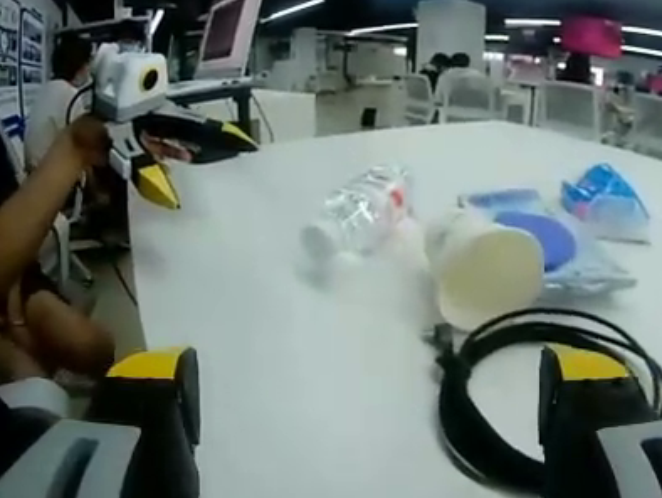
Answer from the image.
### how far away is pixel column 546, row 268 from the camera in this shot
About 250 mm

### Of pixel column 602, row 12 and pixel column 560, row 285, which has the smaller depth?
Pixel column 560, row 285

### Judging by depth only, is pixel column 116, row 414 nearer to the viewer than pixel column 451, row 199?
Yep

